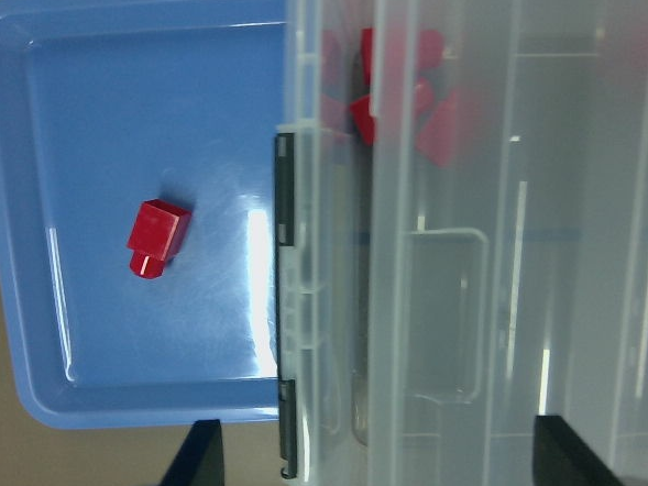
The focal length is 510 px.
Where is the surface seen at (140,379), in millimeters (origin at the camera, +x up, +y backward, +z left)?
(-115, -432, 154)

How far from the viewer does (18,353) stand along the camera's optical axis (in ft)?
1.335

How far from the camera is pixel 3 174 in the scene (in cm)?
38.9

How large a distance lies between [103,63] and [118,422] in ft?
0.930

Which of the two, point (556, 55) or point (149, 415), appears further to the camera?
point (149, 415)

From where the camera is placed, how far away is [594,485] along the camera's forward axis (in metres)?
0.109

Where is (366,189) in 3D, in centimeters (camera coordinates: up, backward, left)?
(4.2, -39.7, -3.3)

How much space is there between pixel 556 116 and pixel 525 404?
0.756ft

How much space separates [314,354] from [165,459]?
0.891 feet

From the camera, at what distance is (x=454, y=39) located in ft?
1.222

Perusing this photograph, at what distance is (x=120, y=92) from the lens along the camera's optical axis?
39.7 cm

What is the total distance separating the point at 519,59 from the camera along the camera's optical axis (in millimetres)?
374

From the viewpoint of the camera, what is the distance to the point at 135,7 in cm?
36.7

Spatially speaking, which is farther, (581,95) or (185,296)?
(185,296)

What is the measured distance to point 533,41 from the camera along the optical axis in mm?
371

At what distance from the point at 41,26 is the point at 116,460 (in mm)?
356

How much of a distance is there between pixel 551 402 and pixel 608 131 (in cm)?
21.9

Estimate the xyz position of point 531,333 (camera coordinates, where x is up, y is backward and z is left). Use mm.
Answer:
(-73, -405, -167)

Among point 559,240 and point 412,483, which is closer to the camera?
point 559,240

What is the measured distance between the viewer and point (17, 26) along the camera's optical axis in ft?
1.240

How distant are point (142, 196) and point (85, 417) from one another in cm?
18.4
